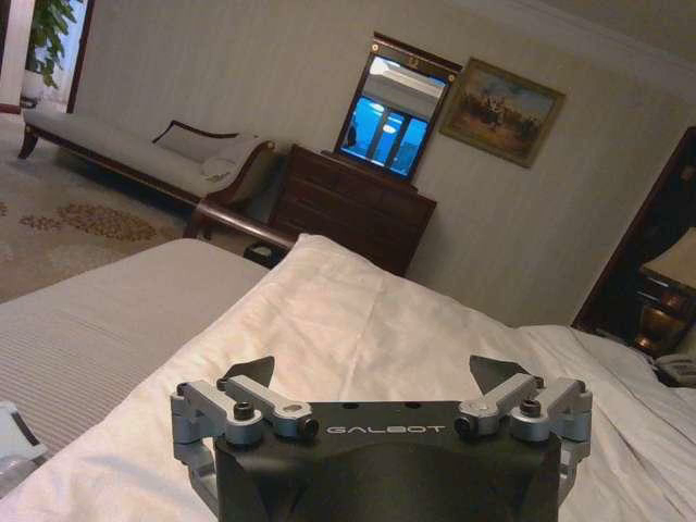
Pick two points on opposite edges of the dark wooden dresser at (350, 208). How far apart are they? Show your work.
Real size ≈ 110.7 cm
Edges: (284, 184), (421, 235)
Size in the image = sqrt((421 - 284)^2 + (235 - 184)^2) = 146 px
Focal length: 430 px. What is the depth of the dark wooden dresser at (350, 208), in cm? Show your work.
Depth = focal length * real size / size in the image = 430 * 110.7 / 146 = 326.0 cm
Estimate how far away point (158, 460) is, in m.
0.53
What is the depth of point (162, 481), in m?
0.51
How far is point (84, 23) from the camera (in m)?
3.59
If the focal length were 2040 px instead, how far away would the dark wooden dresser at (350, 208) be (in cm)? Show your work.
Depth = focal length * real size / size in the image = 2040 * 110.7 / 146 = 1546.8 cm
